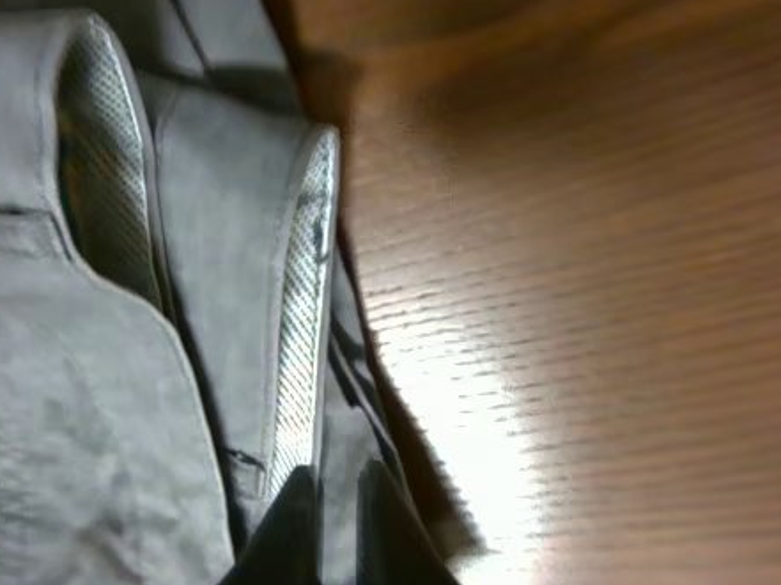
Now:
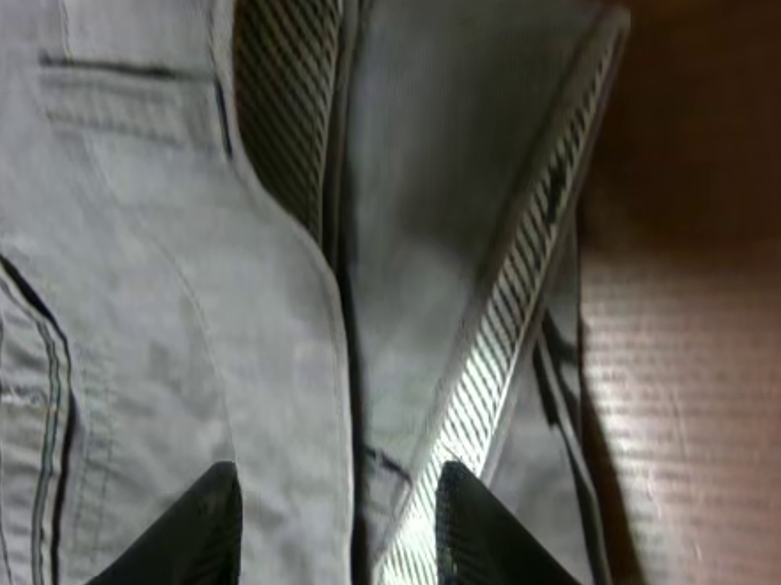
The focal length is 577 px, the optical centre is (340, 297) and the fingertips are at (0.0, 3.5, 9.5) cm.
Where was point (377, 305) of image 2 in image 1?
[209, 340]
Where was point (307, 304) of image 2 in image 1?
[159, 348]
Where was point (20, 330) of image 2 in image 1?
out of view
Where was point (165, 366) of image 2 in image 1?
[60, 417]
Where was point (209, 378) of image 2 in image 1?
[98, 420]
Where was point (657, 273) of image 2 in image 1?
[407, 284]
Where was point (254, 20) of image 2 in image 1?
[79, 153]
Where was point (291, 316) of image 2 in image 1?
[150, 359]
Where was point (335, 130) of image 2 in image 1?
[153, 221]
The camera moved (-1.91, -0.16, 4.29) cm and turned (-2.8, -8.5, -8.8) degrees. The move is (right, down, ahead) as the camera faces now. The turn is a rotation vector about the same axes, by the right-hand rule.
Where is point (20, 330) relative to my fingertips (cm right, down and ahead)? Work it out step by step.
Same point in image 1: out of view, so can't triangulate
Depth ~ 17.0 cm
Right of the camera = (x - centre x) * depth / focal length = (20 - 340) * 17.0 / 577 = -9.4 cm
Down from the camera = (y - centre y) * depth / focal length = (330 - 297) * 17.0 / 577 = 1.0 cm
From the fingertips = (right, down, depth) - fingertips = (-9.4, 1.0, 17.0) - (0.0, 3.5, 9.5) = (-9.4, -2.5, 7.5) cm
Between the fingers? no
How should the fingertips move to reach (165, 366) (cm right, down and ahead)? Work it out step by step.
Same point in image 1: (60, 417)
Lens distortion: small
With the camera's turn undone = (60, 417) rotated by (2.8, 8.5, 8.8) degrees = (149, 347)
Parallax in y = 347 - 366 = -19 px
Pixels from centre = 347 - 297 = 50 px
Depth = (focal length * move down - pixels from centre * move ahead) / parallax = (577 * (-0.16) - 50 * 4.29) / (-19) = (-92.32 - 214.5) / (-19) = -306.82 / (-19) = 16.1 cm
Right of the camera = (x - centre x) * depth / focal length = (165 - 340) * 16.1 / 577 = -4.9 cm
Down from the camera = (y - centre y) * depth / focal length = (366 - 297) * 16.1 / 577 = 1.9 cm
From the fingertips = (right, down, depth) - fingertips = (-4.9, 1.9, 16.1) - (0.0, 3.5, 9.5) = (-4.9, -1.6, 6.6) cm
Between the fingers? no
